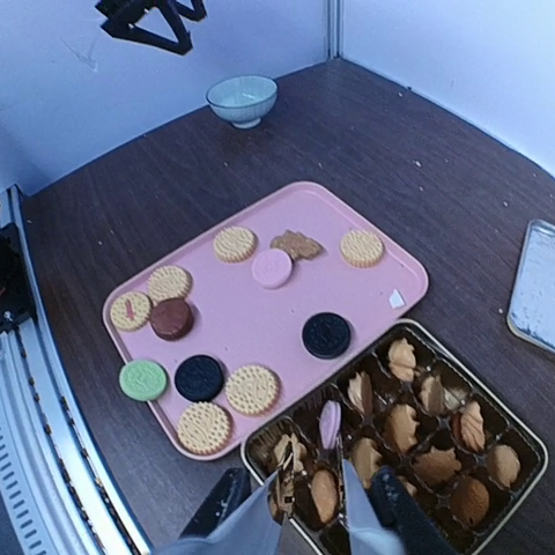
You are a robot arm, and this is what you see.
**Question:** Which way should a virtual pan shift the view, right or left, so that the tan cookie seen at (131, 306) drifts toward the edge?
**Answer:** right

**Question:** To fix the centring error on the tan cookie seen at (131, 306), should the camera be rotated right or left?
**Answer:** left

